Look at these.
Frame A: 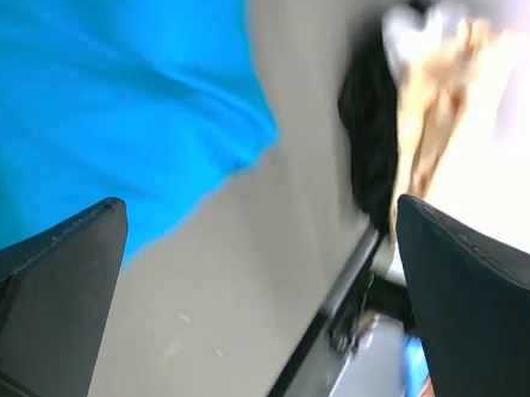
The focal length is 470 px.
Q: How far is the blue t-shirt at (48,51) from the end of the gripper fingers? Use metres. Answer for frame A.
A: 0.123
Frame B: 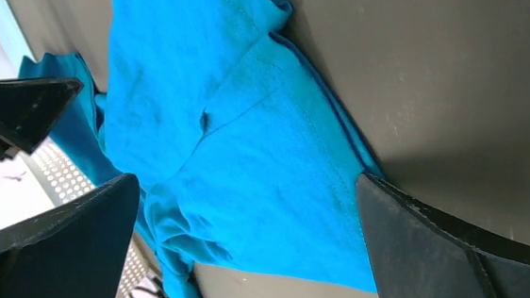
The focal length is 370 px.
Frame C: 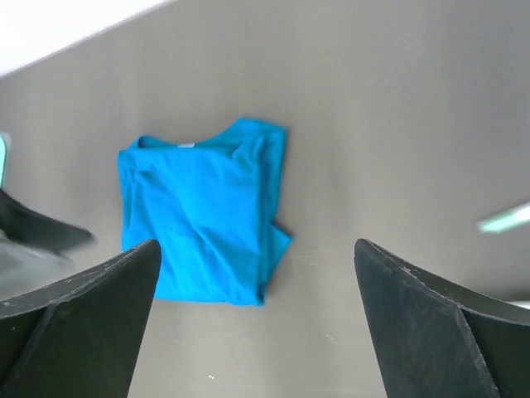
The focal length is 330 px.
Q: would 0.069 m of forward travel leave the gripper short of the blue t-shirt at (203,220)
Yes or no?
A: yes
